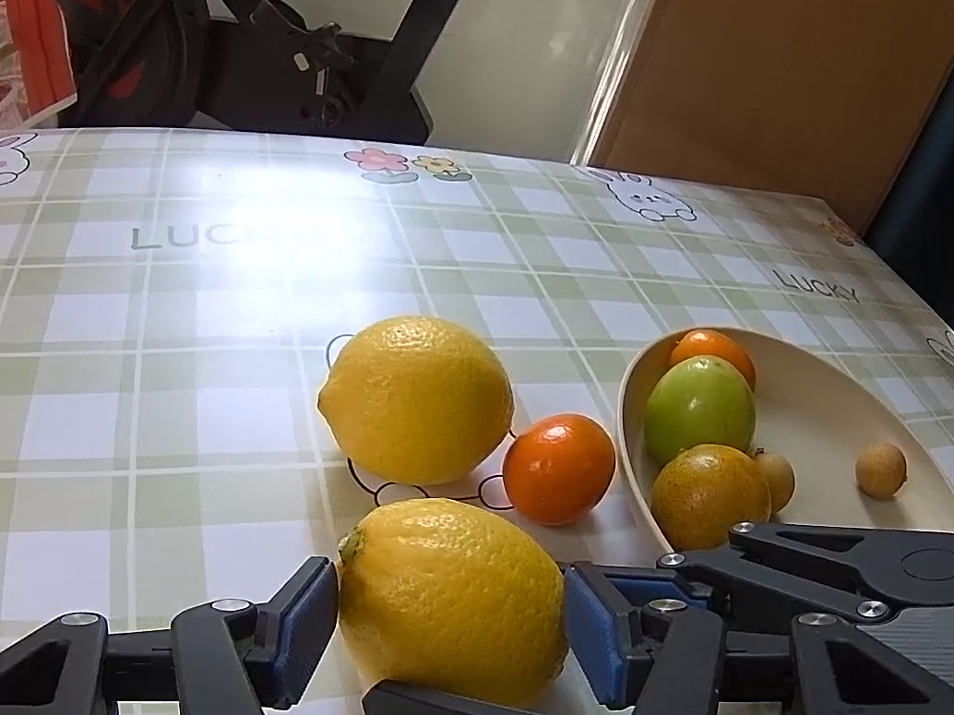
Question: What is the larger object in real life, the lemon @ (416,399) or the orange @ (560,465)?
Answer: the lemon

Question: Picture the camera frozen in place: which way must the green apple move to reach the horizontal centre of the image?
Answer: left

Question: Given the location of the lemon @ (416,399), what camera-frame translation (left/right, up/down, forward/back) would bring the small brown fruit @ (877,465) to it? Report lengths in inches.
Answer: 8.4 in to the left; 1.1 in up; 2.9 in back

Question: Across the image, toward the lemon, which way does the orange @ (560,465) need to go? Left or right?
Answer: left

